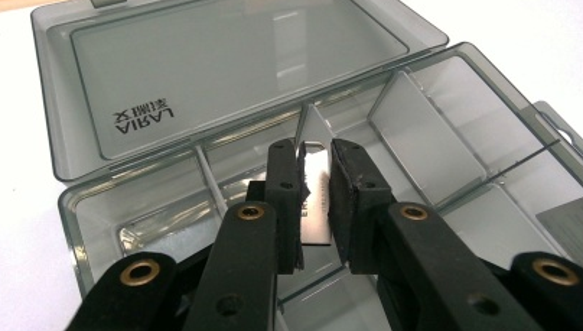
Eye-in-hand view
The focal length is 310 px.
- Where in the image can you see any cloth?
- I don't see any cloth in this image.
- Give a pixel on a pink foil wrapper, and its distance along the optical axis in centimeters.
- This photo doesn't show any pink foil wrapper.
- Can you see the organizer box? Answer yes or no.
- yes
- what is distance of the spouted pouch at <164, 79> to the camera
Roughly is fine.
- The camera can't see the spouted pouch from here.
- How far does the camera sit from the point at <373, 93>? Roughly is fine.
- 16 centimeters
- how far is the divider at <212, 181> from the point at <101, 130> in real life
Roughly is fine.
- 8 centimeters
